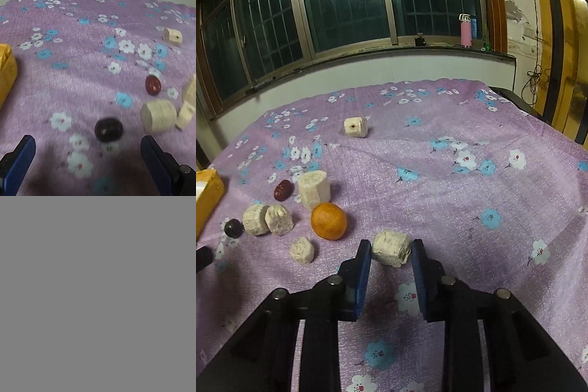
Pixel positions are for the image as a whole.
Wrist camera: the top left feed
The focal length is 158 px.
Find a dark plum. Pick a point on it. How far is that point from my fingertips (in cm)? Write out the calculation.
Where the fingertips would meet: at (87, 135), depth: about 13.1 cm
Dark plum: at (108, 130), depth: about 13.1 cm
Ahead = object depth - fingertip depth = 13.1 - 13.1 = 0.0 cm
Right of the fingertips: about 1.8 cm
Down from the fingertips: about -0.4 cm
Straight-line distance = sqrt(ahead^2 + right^2 + down^2) = sqrt(0.0^2 + 1.8^2 + (-0.4)^2) = 1.8 cm
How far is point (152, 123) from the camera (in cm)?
12.8
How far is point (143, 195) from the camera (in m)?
0.106
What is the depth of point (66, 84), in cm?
18.7
